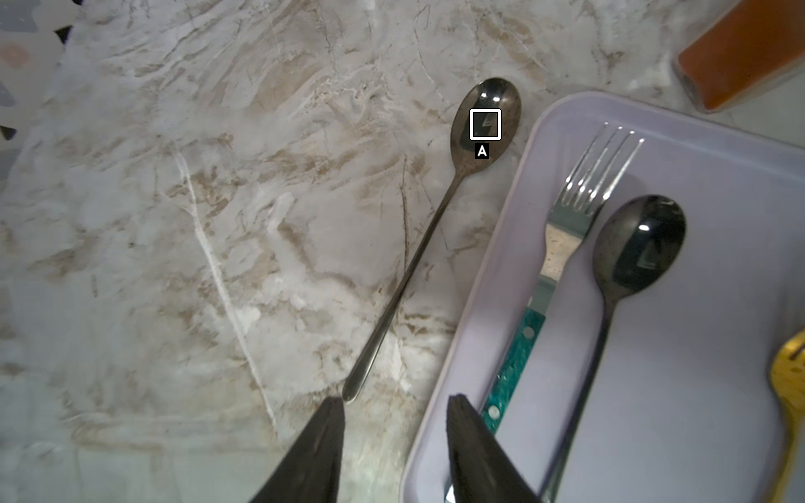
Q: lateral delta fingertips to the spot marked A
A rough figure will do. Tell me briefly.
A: My estimate is 0.05m to the right.
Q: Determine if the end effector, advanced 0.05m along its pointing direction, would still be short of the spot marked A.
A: Yes.
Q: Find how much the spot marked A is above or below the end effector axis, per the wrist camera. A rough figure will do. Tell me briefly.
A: Roughly 0.07m up.
